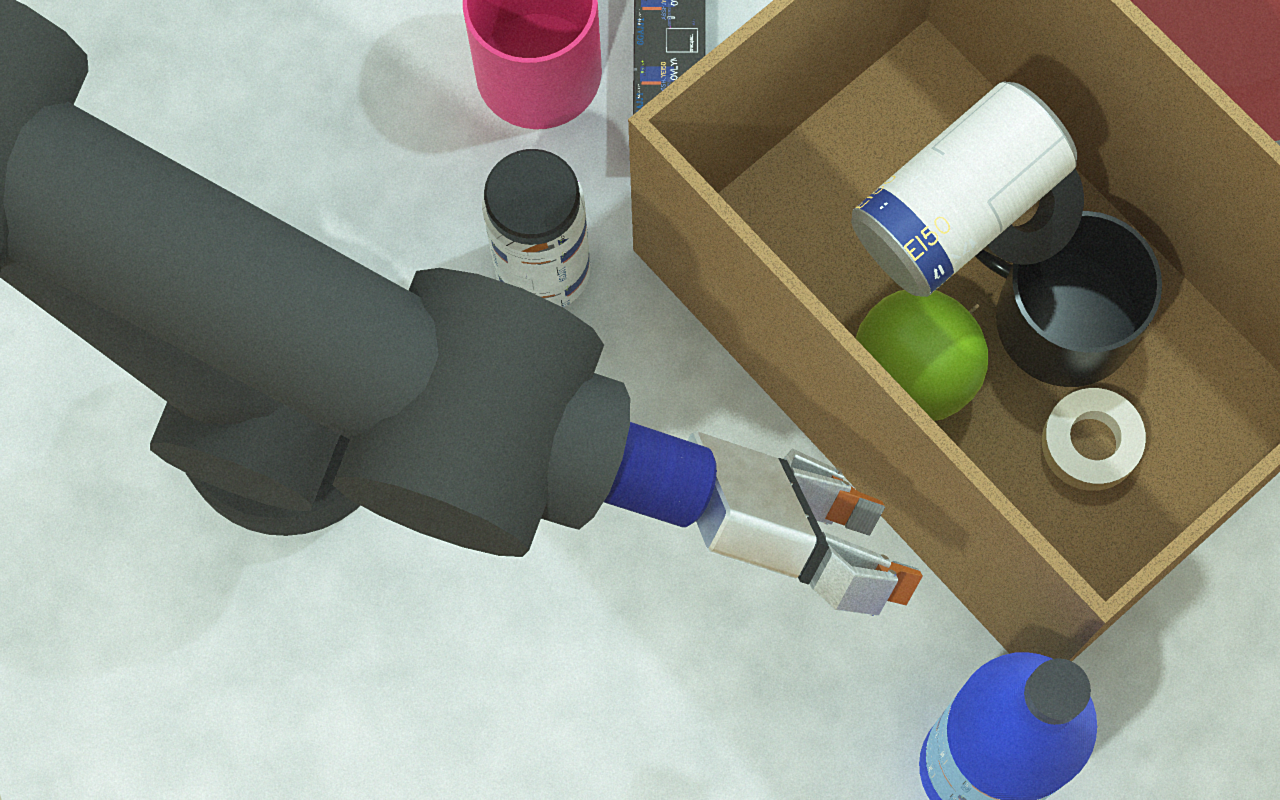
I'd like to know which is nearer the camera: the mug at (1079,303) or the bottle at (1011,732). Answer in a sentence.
That's the bottle.
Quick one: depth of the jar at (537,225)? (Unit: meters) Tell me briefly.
Maybe 1.41 m.
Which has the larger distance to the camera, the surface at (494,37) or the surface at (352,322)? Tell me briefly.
Probably the surface at (494,37).
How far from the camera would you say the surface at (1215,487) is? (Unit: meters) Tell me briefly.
1.50 m.
